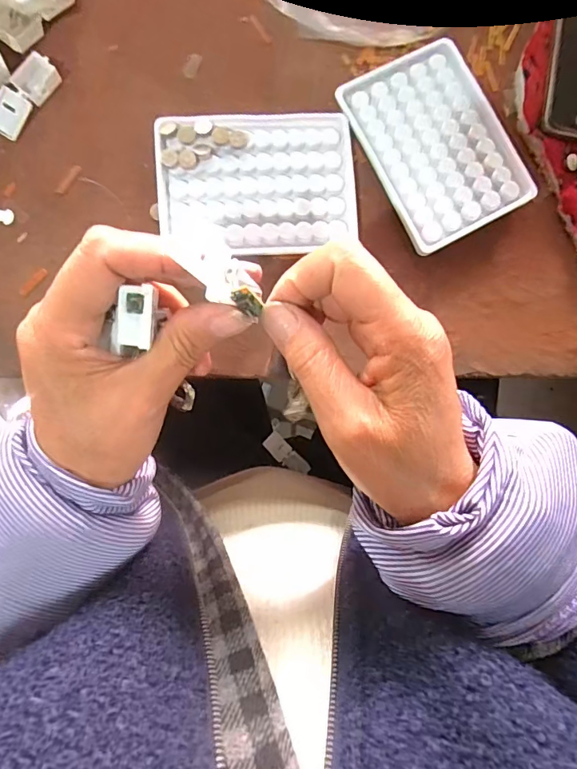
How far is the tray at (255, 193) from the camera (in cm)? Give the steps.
Edges: (156, 185), (355, 185)
True size ≈ 13.5 cm
Size in the image = 355 - 156 = 199 px
Focal length ≈ 460 px
Distance from the camera = focal length · true size / size in the image = 460 · 13.5 / 199 = 31.2 cm
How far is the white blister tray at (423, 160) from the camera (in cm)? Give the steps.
Edges: (392, 60), (480, 228)
True size ≈ 13.3 cm
Size in the image = √((480 - 392)² + (228 - 60)²) = 190 px
Distance from the camera = focal length · true size / size in the image = 460 · 13.3 / 190 = 32.2 cm
